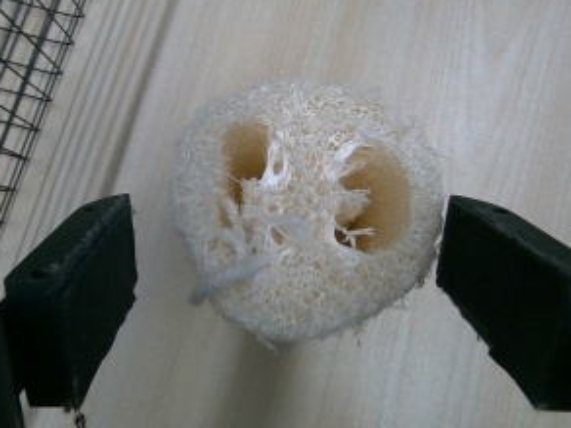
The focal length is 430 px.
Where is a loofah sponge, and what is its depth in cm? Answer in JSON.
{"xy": [309, 196], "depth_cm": 9.4}
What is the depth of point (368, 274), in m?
0.09
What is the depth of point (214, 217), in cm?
8.9
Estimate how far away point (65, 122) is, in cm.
17.7
